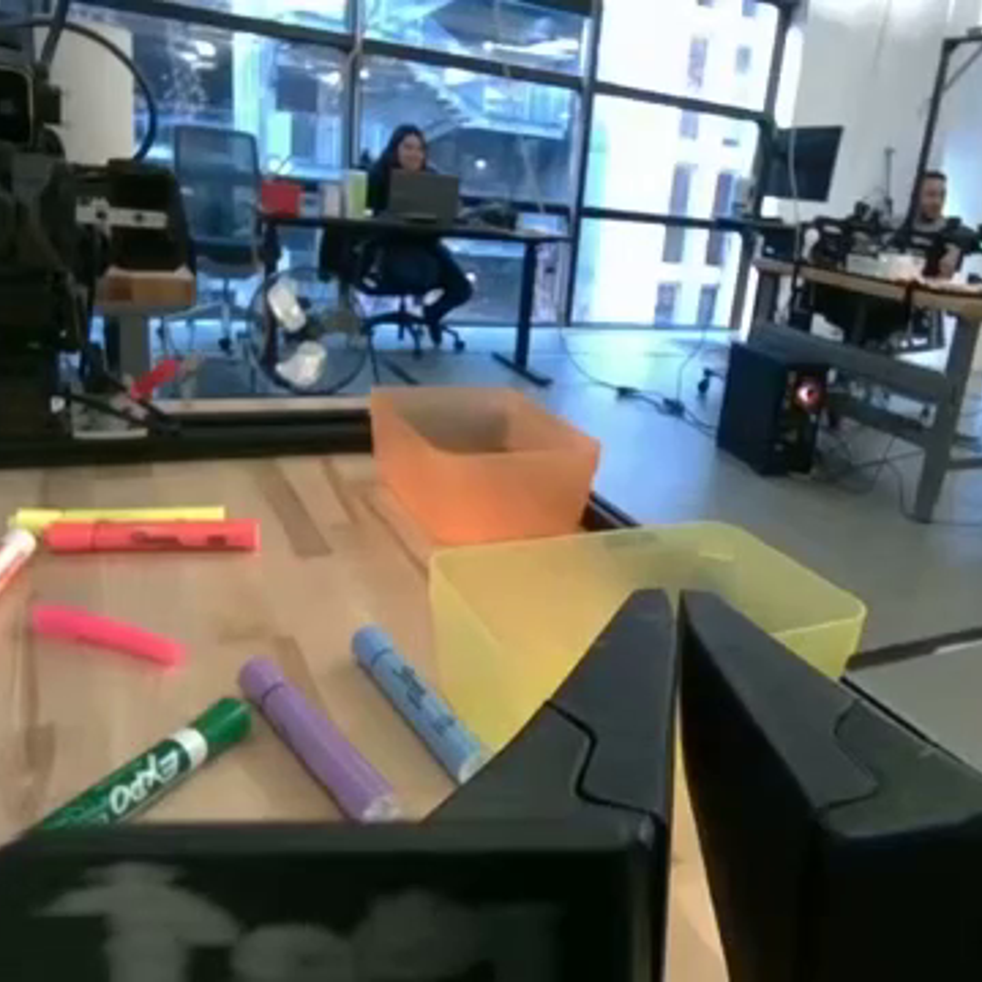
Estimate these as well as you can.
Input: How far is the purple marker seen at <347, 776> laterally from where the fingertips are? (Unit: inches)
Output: left: 4.4 inches
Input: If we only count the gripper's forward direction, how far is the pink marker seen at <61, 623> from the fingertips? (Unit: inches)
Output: approx. 11.4 inches
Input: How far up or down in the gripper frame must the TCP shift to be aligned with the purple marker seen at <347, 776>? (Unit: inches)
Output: down: 6.8 inches
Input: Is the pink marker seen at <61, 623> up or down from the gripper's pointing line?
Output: down
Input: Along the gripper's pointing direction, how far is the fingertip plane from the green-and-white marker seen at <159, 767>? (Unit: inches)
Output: approx. 7.2 inches
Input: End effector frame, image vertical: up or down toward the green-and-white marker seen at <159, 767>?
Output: down
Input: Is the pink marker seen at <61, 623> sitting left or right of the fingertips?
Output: left
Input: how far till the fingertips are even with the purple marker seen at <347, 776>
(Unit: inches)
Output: approx. 7.4 inches
